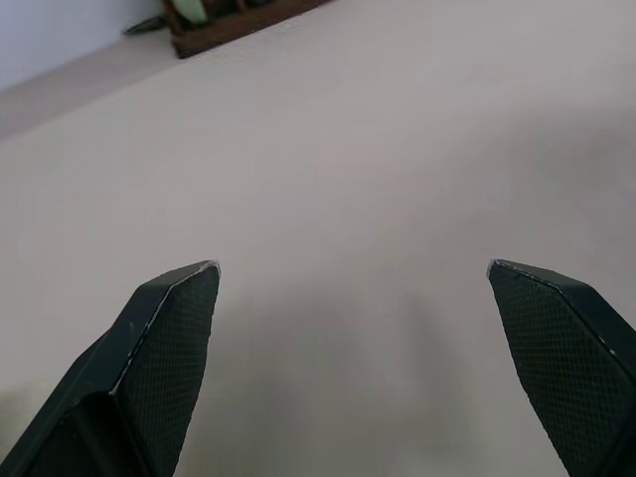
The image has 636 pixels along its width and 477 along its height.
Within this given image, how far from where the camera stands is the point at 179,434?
0.235ft

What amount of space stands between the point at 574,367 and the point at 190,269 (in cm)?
8.0

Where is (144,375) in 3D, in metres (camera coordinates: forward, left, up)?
(0.061, 0.027, -0.021)

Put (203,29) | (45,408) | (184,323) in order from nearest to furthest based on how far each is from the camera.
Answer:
(45,408), (184,323), (203,29)

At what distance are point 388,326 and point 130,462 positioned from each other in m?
0.10

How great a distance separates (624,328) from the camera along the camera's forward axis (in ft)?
0.21

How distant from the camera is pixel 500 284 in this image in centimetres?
9.7

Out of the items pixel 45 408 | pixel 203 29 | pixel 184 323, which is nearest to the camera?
pixel 45 408

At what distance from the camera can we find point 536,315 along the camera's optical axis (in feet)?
0.27

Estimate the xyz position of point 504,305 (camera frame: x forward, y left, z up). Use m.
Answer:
(0.095, -0.046, -0.016)

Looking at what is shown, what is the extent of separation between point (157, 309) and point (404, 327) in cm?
9.5

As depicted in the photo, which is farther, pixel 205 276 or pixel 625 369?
pixel 205 276

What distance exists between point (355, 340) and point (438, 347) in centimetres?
2.9

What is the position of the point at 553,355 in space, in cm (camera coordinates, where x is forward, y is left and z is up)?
(7.5, -4.5, -2.2)

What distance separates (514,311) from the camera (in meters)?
0.09

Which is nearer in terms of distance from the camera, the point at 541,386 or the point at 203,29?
the point at 541,386

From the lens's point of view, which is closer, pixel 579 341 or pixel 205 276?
pixel 579 341

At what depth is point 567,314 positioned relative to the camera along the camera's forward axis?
70 mm

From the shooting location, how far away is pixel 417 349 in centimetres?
13.1

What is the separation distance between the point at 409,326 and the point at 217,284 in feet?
0.24

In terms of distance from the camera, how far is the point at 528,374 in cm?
8.4

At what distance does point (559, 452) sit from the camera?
7.2cm
